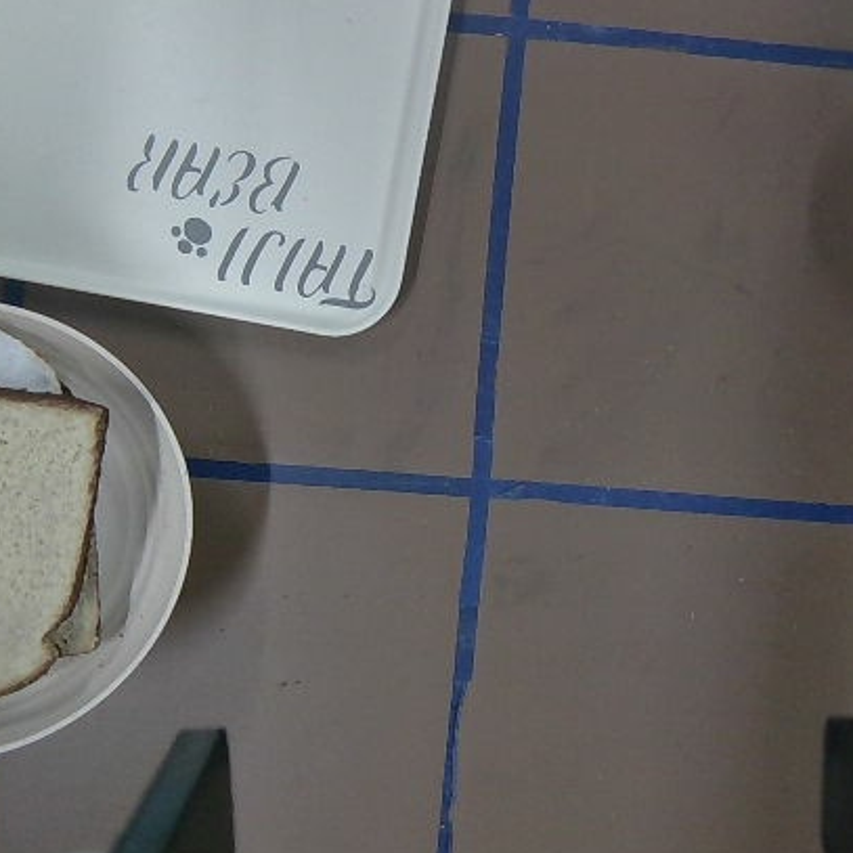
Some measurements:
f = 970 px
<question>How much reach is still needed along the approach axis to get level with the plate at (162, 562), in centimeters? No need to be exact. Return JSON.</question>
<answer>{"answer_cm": 33}</answer>
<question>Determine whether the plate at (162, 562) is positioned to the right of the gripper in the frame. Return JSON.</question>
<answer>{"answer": false}</answer>
